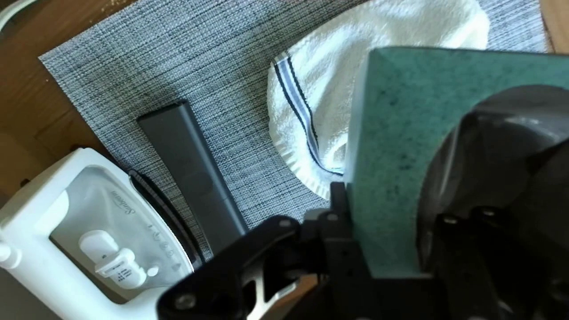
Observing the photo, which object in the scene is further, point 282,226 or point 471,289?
point 282,226

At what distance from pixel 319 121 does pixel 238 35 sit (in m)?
0.115

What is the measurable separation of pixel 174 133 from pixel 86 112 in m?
0.099

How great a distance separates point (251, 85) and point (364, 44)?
115 mm

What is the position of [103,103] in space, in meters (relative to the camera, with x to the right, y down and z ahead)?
(-0.187, -0.060, 0.333)

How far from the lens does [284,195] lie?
0.376m

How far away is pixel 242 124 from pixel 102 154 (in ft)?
0.512

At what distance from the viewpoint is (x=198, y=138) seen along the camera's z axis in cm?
32.5

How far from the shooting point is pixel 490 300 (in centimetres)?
7.6

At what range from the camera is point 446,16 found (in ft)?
0.909

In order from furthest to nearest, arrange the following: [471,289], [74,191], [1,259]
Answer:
[74,191], [1,259], [471,289]

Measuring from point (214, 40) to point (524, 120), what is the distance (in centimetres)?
26.3

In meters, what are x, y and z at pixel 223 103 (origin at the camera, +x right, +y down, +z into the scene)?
(-0.066, -0.061, 0.336)

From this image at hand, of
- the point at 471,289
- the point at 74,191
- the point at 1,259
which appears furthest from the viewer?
the point at 74,191

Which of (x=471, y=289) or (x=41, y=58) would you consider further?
(x=41, y=58)

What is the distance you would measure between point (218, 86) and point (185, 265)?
201 millimetres

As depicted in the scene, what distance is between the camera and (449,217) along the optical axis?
0.123 metres

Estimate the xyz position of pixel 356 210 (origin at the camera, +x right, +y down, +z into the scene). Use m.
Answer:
(0.028, 0.020, 0.133)

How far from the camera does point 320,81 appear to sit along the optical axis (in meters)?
0.316

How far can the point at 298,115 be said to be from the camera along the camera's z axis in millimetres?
323

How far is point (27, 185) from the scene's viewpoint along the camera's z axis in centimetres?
31.7

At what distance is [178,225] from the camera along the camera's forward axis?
370 mm

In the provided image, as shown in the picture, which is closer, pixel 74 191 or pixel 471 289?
pixel 471 289
